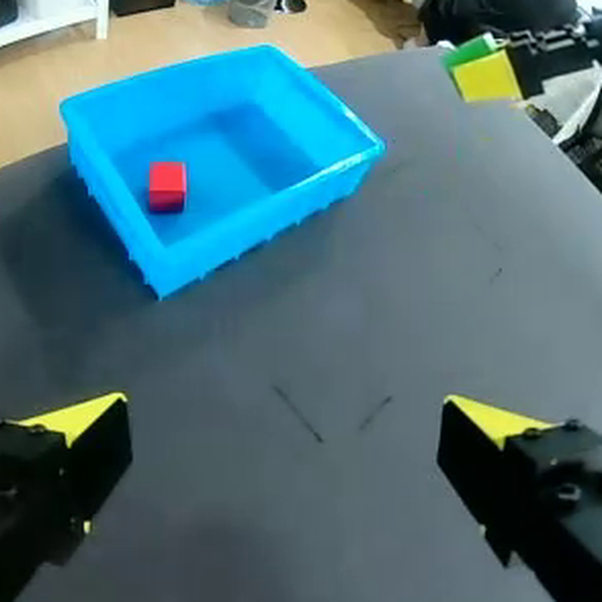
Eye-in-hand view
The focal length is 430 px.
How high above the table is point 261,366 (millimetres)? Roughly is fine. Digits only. 0
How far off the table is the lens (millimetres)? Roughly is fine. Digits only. 290
